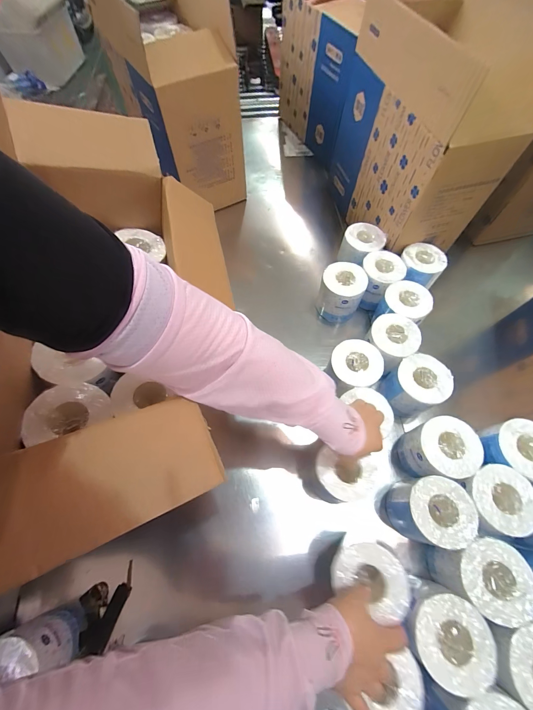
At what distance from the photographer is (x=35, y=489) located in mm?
231

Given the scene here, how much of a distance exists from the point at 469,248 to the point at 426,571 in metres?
0.845

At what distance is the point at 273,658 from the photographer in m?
0.271

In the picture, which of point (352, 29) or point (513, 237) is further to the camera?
point (513, 237)

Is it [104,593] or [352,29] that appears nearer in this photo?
[104,593]

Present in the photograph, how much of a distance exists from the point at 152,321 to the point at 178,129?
0.711m

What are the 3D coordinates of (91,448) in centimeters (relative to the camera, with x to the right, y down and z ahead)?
(-16.0, 8.5, 25.8)

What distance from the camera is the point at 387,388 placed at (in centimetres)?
61.6

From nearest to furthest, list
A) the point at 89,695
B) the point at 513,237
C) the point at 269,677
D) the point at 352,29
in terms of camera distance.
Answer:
the point at 89,695 → the point at 269,677 → the point at 352,29 → the point at 513,237

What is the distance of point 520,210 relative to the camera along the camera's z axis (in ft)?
2.444

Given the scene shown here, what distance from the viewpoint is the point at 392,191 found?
0.651 meters

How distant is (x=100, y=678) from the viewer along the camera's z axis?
0.738ft

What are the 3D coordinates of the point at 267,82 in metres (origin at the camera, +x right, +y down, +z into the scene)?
(0.007, -1.688, 1.748)

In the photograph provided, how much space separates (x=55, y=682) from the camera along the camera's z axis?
8.30 inches

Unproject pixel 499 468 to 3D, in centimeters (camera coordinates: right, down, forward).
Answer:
(37.4, 18.3, 45.3)

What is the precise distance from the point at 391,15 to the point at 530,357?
79.4 centimetres

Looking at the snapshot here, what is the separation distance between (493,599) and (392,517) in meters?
0.158

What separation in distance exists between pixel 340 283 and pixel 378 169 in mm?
301

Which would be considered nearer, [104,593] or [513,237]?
[104,593]

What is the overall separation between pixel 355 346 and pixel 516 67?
0.584m

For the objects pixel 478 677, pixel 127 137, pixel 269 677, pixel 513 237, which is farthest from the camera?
pixel 513 237

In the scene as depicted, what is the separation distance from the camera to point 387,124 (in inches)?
24.11

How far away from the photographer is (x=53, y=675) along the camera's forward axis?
21.5cm
